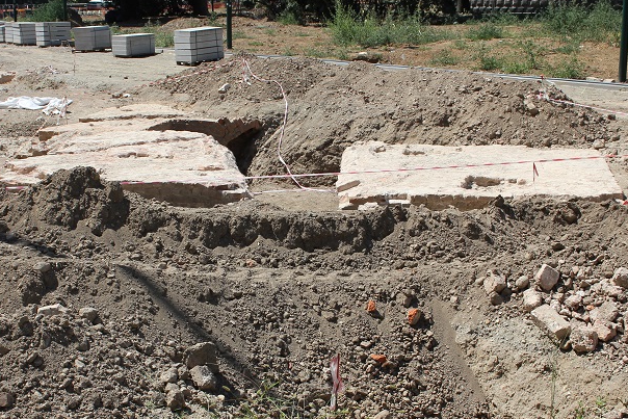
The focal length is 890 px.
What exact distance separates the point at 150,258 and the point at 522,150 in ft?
15.3

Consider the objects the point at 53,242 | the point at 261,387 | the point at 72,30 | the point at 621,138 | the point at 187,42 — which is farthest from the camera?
the point at 72,30

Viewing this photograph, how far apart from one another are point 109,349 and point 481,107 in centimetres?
660

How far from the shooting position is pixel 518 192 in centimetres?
827

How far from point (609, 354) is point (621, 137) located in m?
4.39

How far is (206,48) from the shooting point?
19957 millimetres

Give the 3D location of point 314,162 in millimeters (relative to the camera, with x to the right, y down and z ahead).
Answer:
(3, -580, 11146)

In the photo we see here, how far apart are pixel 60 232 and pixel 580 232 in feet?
13.9

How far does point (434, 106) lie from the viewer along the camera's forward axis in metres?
11.2

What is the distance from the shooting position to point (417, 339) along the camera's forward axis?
6645 millimetres

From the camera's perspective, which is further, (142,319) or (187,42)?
(187,42)

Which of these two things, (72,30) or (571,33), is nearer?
(571,33)

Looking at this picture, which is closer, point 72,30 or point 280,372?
point 280,372

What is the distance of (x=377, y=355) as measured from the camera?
6433mm

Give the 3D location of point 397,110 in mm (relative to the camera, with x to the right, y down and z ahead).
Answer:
(1054, -1244, 11383)

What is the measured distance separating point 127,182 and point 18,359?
12.1ft

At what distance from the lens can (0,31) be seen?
1158 inches

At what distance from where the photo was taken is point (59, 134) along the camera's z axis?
36.9ft

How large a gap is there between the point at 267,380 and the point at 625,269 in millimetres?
2887

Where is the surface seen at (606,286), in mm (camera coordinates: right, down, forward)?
(2196, 581, 6777)

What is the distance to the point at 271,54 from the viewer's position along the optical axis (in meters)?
21.2

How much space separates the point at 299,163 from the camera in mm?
11263

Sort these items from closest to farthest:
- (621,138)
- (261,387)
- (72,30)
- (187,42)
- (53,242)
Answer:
(261,387) < (53,242) < (621,138) < (187,42) < (72,30)
